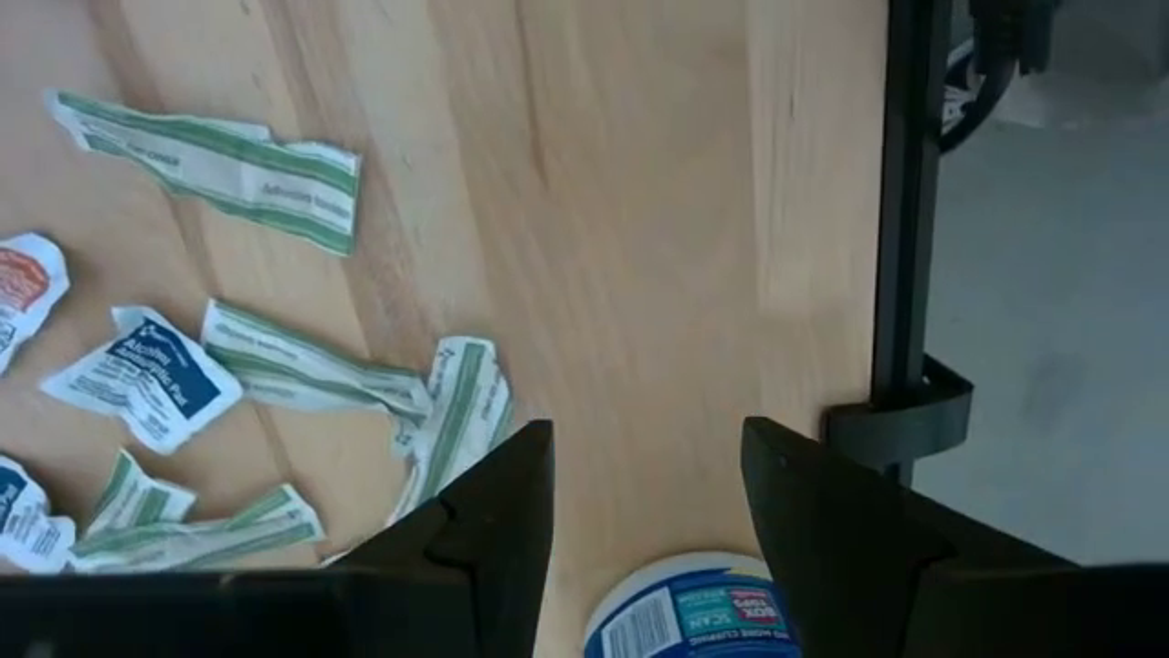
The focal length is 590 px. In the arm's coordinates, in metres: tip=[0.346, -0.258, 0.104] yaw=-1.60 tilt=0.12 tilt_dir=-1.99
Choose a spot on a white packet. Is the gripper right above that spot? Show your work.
White packet: at (148, 381)
Going straight down, the gripper lands at: (586, 277)
Gap right in the picture: about -0.153 m
Gap up in the picture: about -0.032 m
Picture right, in the arm's axes = (cos(yaw), sin(yaw)) = (cos(-1.60), sin(-1.60)) = (-0.029, -1.000)
Picture up, in the arm's axes = (-sin(yaw), cos(yaw)) = (1.000, -0.029)
Move = gap right * picture right + gap up * picture up = -0.153 * (-0.029, -1.000) + (-0.032) * (1.000, -0.029) = (-0.028, 0.154) m
Target = tip + move = (0.346, -0.258) + (-0.028, 0.154) = (0.318, -0.104) m
Distance to move = sqrt((-0.028)^2 + 0.154^2) = 0.157 m
Lined up (within 0.02 m)? 0.157 >= 0.02, so no
